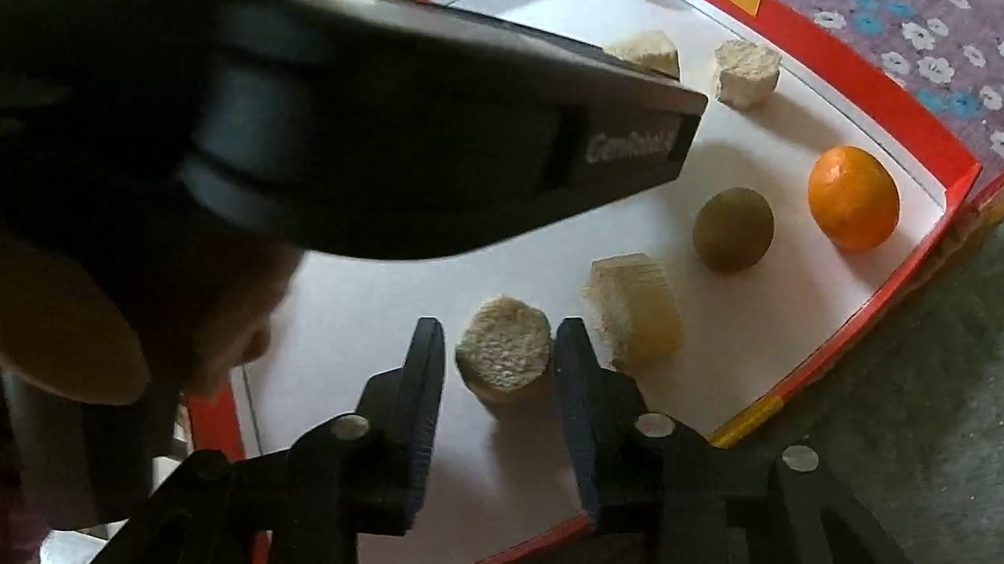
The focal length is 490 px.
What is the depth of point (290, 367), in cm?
14.7
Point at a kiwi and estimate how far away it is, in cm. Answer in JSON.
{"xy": [734, 229], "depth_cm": 12.4}
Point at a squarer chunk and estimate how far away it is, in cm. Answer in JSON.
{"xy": [635, 310], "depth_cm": 10.8}
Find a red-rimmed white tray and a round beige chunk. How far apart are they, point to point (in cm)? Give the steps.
Red-rimmed white tray: at (882, 117), depth ≈ 14.2 cm
Round beige chunk: at (505, 353), depth ≈ 11.6 cm
Difference across the image ≈ 16.6 cm
Depth difference = 14.2 − 11.6 = 2.6 cm
Straight-line distance = √(difference across the image² + depth difference²) = √(16.6² + 2.6²) = 16.8 cm
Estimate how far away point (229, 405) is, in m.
0.134
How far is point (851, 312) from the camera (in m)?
0.116
